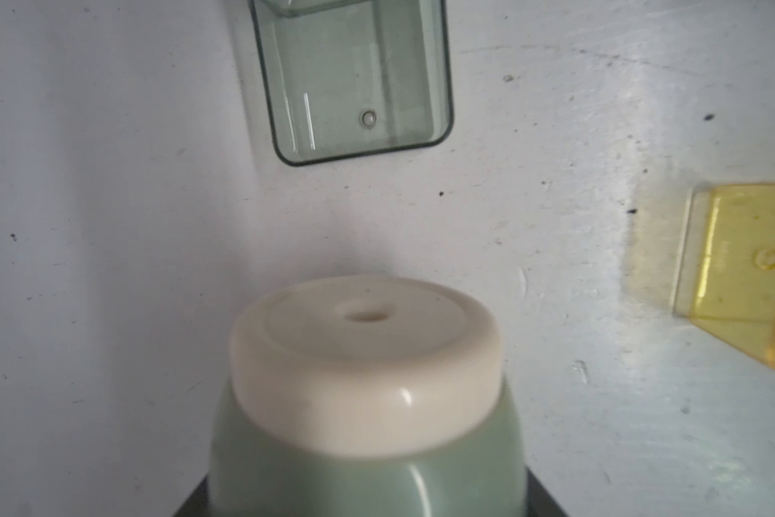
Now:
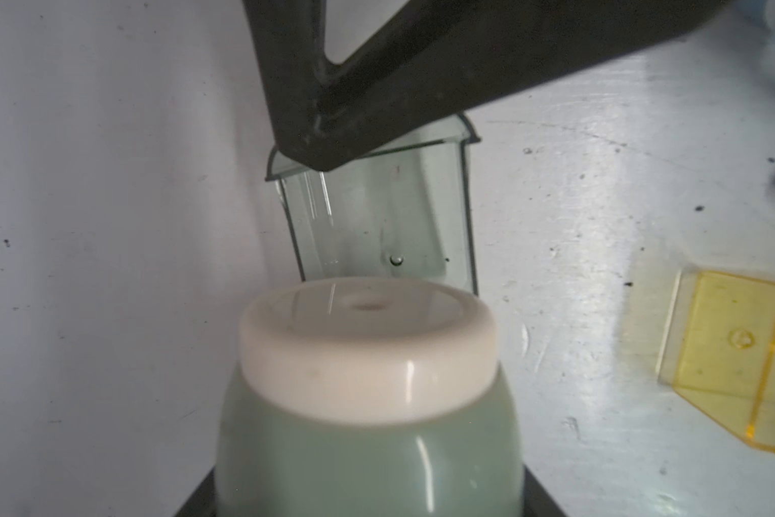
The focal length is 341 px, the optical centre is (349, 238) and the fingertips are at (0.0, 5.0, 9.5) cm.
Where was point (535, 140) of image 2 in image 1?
[515, 65]
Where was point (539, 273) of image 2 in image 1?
[532, 210]
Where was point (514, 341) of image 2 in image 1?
[511, 285]
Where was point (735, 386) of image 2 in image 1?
[762, 311]
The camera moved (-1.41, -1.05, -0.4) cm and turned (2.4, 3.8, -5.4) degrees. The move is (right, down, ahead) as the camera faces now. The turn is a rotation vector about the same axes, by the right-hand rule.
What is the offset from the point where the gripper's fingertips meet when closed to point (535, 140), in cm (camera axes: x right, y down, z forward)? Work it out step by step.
Same point in image 1: (515, 65)
Lens distortion: small, but non-square pixels can throw off triangulation
Depth ≈ 11.8 cm
Right of the camera ≈ 6.4 cm
Down from the camera ≈ -3.2 cm
From the fingertips = (right, down, depth) − fingertips = (6.4, -3.2, 11.8) − (0.0, 5.0, 9.5) = (6.4, -8.2, 2.3) cm
Between the fingers? no
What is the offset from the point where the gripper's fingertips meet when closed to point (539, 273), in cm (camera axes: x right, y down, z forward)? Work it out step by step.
Same point in image 1: (532, 210)
Lens distortion: small
Corrected for the turn = (532, 210) rotated by (-2.4, -3.8, 5.4) degrees = (505, 241)
Shift in x = 505 − 539 = -34 px
Pixels from centre = 505 − 349 = 156 px
Depth = (focal length × move right − pixels from centre × move ahead) ÷ shift = (341 × (-1.41) − 156 × (-0.4)) ÷ (-34) = (-480.81 − (-62.4)) ÷ (-34) = -418.41 ÷ (-34) = 12.3 cm
Right of the camera ≈ 6.8 cm
Down from the camera ≈ 1.1 cm
From the fingertips = (right, down, depth) − fingertips = (6.8, 1.1, 12.3) − (0.0, 5.0, 9.5) = (6.8, -3.9, 2.8) cm
Between the fingers? no
